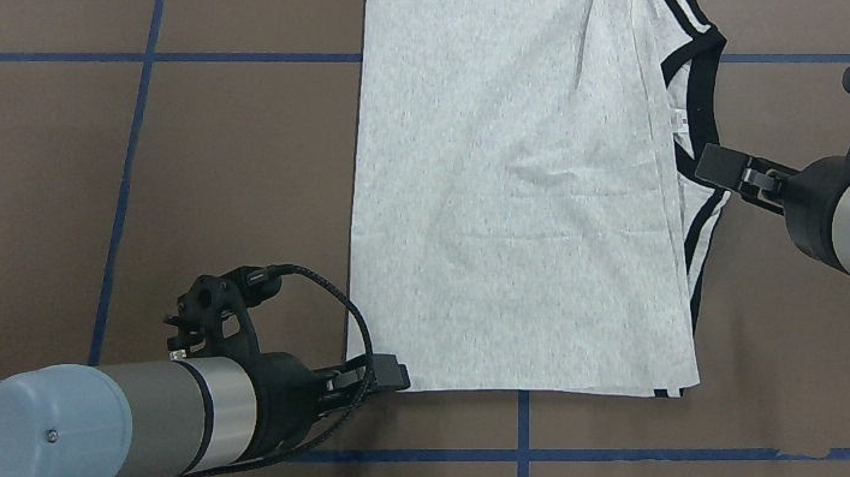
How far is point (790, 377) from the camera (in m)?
0.79
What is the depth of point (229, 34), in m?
0.90
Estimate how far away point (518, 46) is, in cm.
88.8
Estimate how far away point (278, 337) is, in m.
0.79
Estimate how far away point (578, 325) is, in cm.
79.1
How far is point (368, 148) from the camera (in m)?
0.85
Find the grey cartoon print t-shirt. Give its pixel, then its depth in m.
(530, 220), 0.827 m
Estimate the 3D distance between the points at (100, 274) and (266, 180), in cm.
17.8
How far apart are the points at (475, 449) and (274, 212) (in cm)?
30.3
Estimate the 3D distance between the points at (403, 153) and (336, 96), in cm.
10.3
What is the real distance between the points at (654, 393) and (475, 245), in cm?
21.9
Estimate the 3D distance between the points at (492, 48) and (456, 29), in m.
0.05
